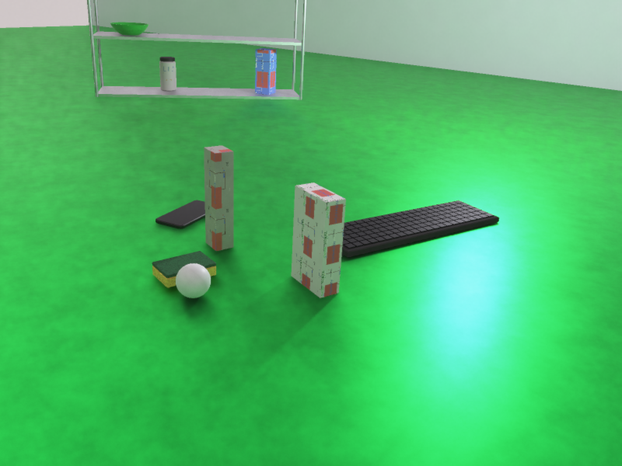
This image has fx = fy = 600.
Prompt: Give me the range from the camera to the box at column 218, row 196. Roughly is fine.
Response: roughly 1.12 metres

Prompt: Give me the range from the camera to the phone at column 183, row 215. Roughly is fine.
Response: roughly 1.30 metres

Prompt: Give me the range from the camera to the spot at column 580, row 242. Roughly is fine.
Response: roughly 1.29 metres

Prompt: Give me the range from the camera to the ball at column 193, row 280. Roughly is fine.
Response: roughly 0.95 metres

